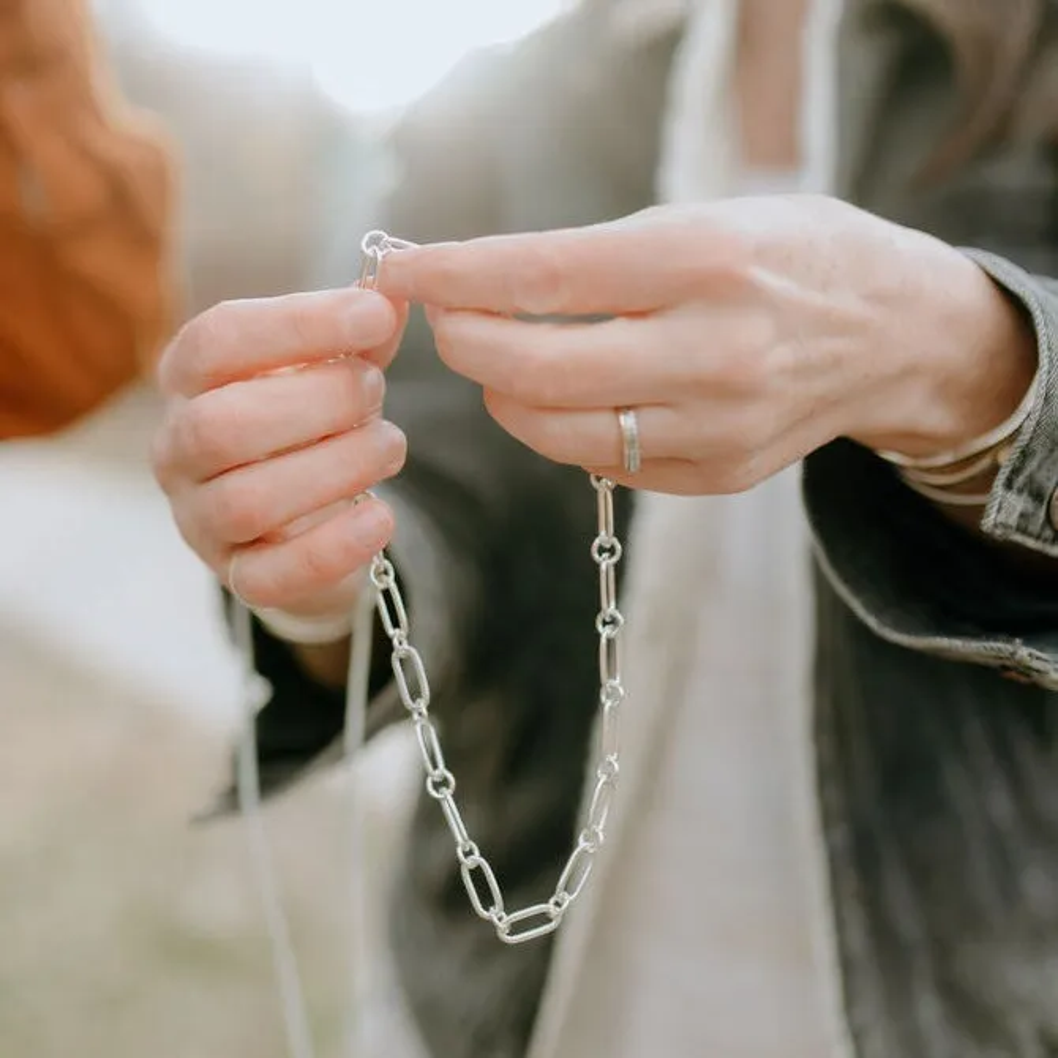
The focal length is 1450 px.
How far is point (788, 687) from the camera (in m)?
0.505
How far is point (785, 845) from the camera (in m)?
0.513
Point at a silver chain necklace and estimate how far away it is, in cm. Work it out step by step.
Position in the image: (430, 736)
Edge pixels: (411, 243), (550, 932)
Size in pixels = sqrt((550 - 411)^2 + (932 - 243)^2) = 703 px
Physical size: about 20.6 cm
Distance from the camera = focal length * physical size / size in pixels = 1450 * 20.6 / 703 = 42.5 cm
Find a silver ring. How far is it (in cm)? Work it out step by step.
Position in the image: (630, 439)
Edge pixels: (626, 408), (634, 472)
Size in pixels = sqrt((634 - 626)^2 + (472 - 408)^2) = 64 px
Physical size: about 1.6 cm
Distance from the camera = focal length * physical size / size in pixels = 1450 * 1.6 / 64 = 36.2 cm
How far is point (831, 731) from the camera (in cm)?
48.8
